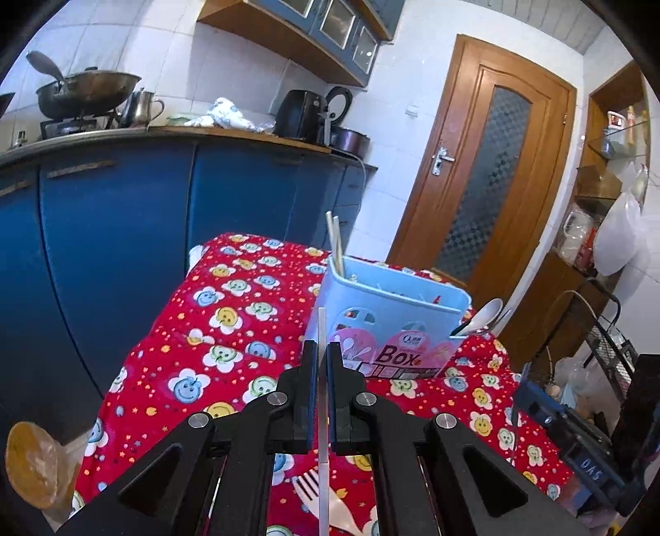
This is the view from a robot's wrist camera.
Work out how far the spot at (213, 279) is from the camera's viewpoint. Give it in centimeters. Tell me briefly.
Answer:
34.4 centimetres or so.
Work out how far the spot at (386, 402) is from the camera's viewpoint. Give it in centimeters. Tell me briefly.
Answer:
7.7 centimetres or so.
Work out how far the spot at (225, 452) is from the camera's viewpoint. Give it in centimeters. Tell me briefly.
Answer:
6.2 centimetres or so.
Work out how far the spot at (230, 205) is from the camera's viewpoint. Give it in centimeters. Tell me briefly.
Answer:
68.1 centimetres or so.
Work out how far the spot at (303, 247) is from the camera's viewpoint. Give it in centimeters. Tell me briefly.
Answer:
54.3 centimetres or so.
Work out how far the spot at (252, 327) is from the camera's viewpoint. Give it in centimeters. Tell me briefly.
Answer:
30.1 centimetres or so.
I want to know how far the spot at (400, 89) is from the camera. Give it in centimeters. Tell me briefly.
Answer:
Close to 121.3 centimetres.
